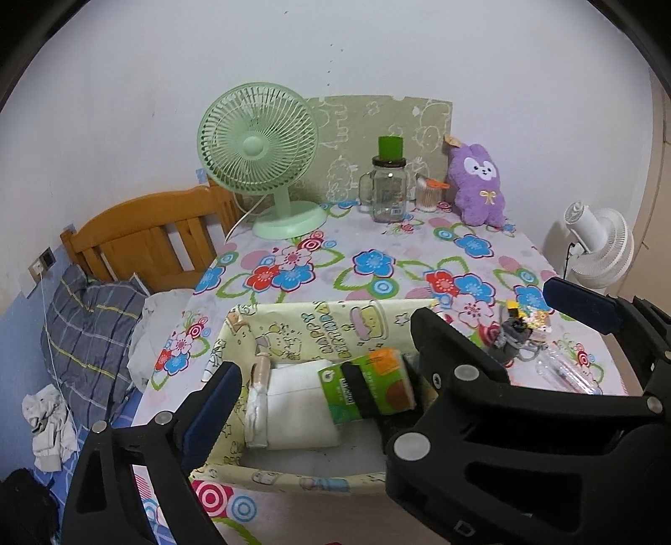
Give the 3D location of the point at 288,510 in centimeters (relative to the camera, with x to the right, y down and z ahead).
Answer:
(-4.5, 19.7, 16.9)

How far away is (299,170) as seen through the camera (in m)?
0.428

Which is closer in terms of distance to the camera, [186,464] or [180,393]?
[186,464]

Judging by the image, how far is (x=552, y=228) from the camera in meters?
0.660

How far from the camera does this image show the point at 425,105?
47.7 centimetres

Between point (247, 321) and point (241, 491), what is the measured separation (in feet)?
0.571

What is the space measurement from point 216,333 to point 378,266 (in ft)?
0.916

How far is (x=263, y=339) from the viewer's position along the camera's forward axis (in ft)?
0.835

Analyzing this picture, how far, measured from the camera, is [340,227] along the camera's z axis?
0.546m

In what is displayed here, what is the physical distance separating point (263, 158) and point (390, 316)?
33.1cm

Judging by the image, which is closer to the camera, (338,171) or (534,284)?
(534,284)

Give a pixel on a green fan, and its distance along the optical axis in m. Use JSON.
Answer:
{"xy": [260, 151], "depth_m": 0.363}

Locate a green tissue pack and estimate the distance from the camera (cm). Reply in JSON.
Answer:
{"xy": [369, 390], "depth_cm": 19.9}

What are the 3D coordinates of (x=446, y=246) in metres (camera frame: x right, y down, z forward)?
(0.210, -0.090, 0.465)

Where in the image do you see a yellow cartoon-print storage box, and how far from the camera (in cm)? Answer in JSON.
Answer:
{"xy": [336, 331], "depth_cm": 24.3}

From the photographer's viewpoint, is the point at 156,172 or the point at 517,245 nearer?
the point at 517,245

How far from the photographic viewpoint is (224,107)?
31.0 cm

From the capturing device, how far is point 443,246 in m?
0.466

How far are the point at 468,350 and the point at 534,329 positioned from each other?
0.299 metres

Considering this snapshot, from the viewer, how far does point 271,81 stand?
441 mm

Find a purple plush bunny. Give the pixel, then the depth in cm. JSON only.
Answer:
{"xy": [478, 185], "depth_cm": 49.2}

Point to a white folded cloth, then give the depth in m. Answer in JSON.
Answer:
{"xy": [294, 403], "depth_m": 0.225}

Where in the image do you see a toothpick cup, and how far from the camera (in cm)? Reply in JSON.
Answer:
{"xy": [428, 197], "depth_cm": 56.4}
